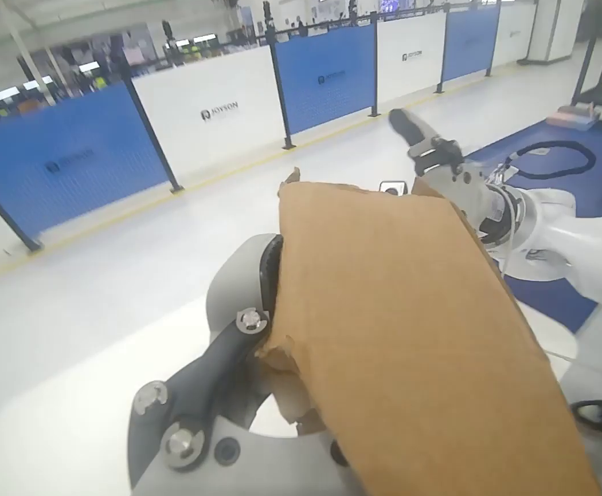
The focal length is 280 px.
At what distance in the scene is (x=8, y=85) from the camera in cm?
331.7

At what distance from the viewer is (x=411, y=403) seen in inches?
2.50

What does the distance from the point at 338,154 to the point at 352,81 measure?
112.4cm

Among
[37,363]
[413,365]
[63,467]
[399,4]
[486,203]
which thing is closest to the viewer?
[413,365]

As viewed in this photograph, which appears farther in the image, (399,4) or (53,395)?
(399,4)

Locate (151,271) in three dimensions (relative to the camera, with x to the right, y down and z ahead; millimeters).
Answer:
(-1108, 170, 1969)

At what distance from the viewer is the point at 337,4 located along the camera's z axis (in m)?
4.84

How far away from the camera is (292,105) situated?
330.8 centimetres

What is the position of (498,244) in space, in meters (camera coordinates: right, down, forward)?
(0.211, -0.003, 0.295)

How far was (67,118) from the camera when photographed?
2304mm

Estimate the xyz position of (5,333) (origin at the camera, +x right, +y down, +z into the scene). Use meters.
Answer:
(-2.048, 0.587, 1.662)

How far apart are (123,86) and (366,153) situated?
2.46m

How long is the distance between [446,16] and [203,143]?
148.91 inches

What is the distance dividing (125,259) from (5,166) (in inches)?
56.66

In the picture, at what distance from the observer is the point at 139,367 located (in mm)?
530

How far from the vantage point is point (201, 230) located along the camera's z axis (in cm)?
232.0

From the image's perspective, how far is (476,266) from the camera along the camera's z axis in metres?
0.09

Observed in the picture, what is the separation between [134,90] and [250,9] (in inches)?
147.15

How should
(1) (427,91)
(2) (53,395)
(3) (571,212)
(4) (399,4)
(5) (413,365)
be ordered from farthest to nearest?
(4) (399,4) > (1) (427,91) > (2) (53,395) > (3) (571,212) > (5) (413,365)

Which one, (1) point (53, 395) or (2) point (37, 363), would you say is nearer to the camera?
(1) point (53, 395)

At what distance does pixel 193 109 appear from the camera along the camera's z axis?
9.318 ft

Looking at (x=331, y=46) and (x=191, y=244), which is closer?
(x=191, y=244)

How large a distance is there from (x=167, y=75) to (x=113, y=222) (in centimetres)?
154.5
